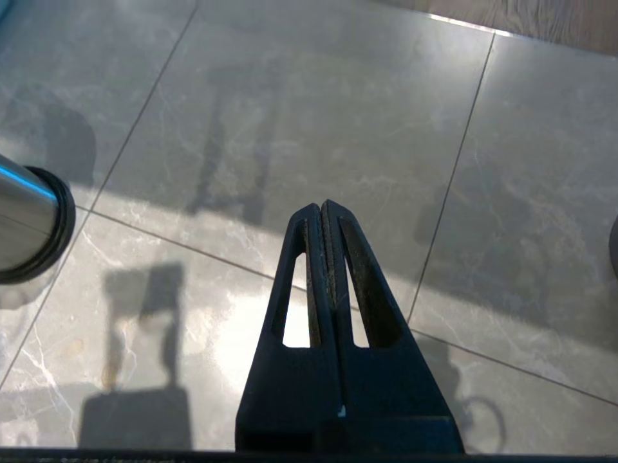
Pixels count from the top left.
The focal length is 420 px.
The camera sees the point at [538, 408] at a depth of 64.2 centimetres.
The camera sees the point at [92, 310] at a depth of 70.7 centimetres.
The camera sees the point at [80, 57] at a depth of 84.7 centimetres.
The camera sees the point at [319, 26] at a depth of 84.6 centimetres.
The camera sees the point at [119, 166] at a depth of 77.7 centimetres.
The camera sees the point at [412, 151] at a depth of 76.3 centimetres.
